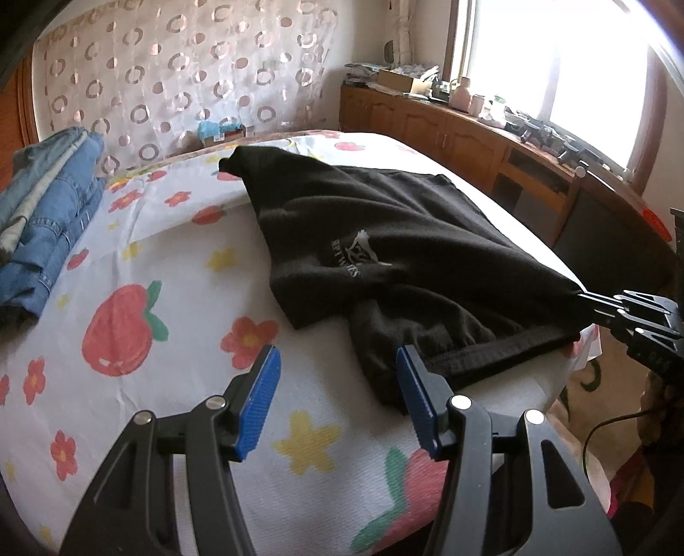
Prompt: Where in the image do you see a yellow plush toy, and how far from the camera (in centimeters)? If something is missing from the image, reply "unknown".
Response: unknown

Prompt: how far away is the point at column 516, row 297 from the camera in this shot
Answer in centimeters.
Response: 14.9 cm.

